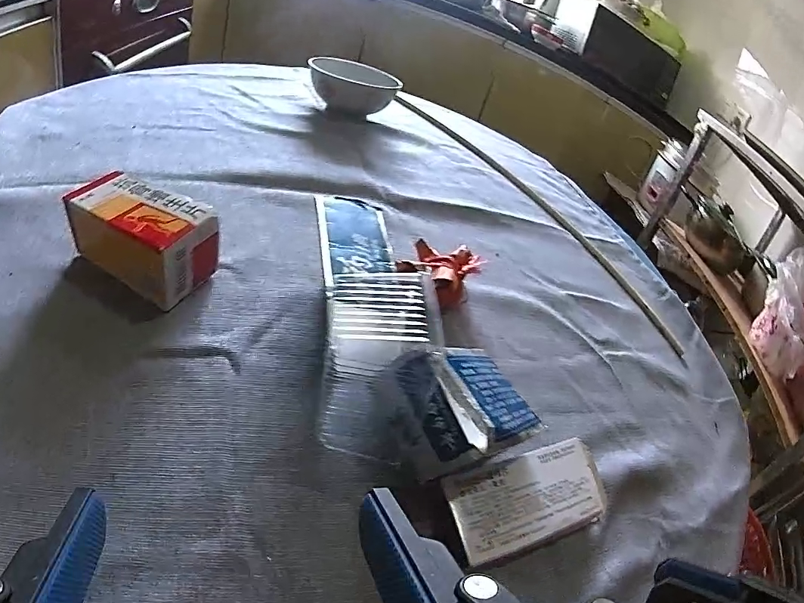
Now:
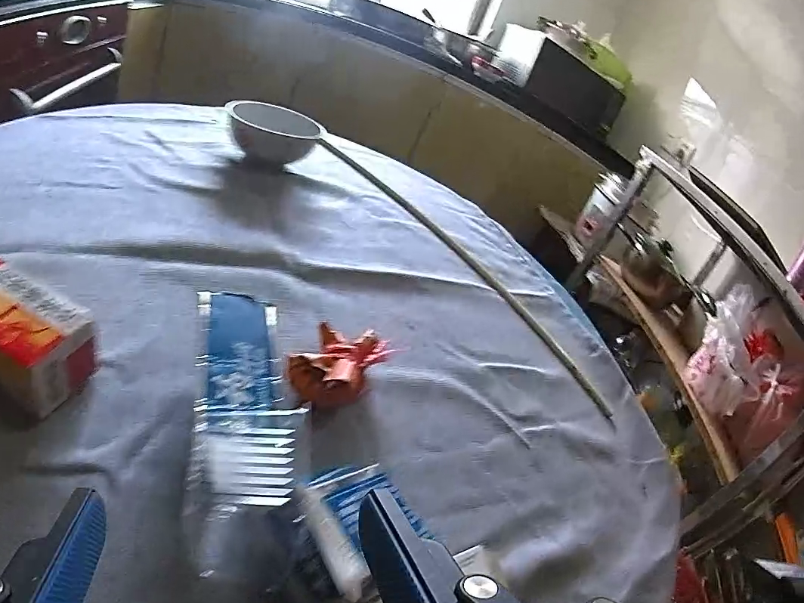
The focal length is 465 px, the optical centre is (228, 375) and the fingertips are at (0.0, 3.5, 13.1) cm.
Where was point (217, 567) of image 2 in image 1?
[344, 440]
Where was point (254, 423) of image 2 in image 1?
[383, 291]
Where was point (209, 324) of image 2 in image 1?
[327, 219]
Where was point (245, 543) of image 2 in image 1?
[372, 418]
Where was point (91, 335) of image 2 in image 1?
[215, 229]
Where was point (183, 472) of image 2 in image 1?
[308, 353]
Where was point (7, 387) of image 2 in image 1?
[129, 283]
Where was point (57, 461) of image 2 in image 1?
[183, 345]
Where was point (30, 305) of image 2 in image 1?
[155, 203]
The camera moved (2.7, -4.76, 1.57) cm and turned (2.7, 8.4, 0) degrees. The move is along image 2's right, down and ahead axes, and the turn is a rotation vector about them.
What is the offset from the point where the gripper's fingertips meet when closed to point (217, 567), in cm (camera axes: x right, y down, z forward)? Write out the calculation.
Match in image 1: (344, 440)
Lens distortion: too large to triangulate
Depth by eye ≈ 20.7 cm
Right of the camera ≈ -0.6 cm
Down from the camera ≈ 9.0 cm
From the fingertips = (right, down, depth) − fingertips = (-0.6, 9.0, 20.7) − (0.0, 3.5, 13.1) = (-0.6, 5.5, 7.6) cm
Between the fingers? no
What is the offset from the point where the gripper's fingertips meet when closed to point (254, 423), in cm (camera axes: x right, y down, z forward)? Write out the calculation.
Match in image 1: (383, 291)
Lens distortion: small
Corrected for the turn = (383, 291) rotated by (-2.7, -8.4, 0) degrees = (309, 316)
Shift in y = 316 − 423 = -107 px
Pixels from centre = 316 − 375 = -59 px
Depth = (focal length × move down − pixels from centre × move ahead) / shift = (465 × (-4.76) − (-59) × 1.57) / (-107) = (-2213.4 − (-92.63)) / (-107) = -2120.77 / (-107) = 19.8 cm
Right of the camera = (x − centre x) × depth / focal length = (254 − 228) × 19.8 / 465 = 1.1 cm
Down from the camera = (y − centre y) × depth / focal length = (423 − 375) × 19.8 / 465 = 2.0 cm
From the fingertips = (right, down, depth) − fingertips = (1.1, 2.0, 19.8) − (0.0, 3.5, 13.1) = (1.1, -1.5, 6.7) cm
Between the fingers? no
